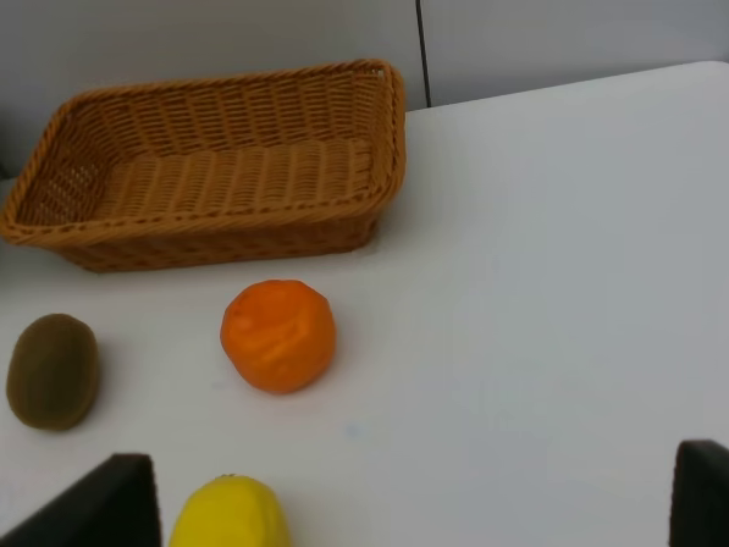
Compared with the kiwi, the jaws are further to the right in the image.
The vertical direction in the picture that takes the kiwi to the lemon is down.
In the image, the lemon is, relative to the kiwi, on the right.
